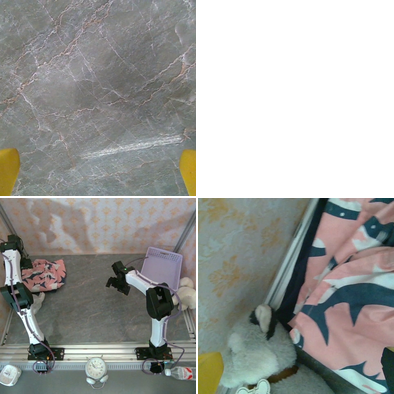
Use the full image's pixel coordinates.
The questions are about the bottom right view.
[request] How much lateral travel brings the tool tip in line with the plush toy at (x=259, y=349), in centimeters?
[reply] 5.5cm to the left
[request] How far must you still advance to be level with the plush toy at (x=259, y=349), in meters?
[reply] Around 0.089m
